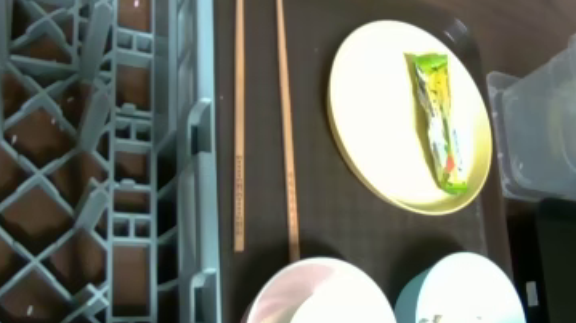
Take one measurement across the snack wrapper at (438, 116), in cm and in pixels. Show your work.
Actual size ≈ 13.5 cm
Opposite edges: (427, 53), (452, 192)
Apparent size = √((452 - 427)² + (192 - 53)²) = 141 px
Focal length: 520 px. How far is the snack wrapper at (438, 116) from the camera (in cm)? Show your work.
Distance = focal length · actual size / apparent size = 520 · 13.5 / 141 = 49.8 cm
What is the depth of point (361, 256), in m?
0.435
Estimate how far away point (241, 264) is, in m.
0.382
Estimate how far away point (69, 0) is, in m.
0.354
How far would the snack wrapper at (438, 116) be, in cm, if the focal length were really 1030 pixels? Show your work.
Distance = focal length · actual size / apparent size = 1030 · 13.5 / 141 = 98.6 cm
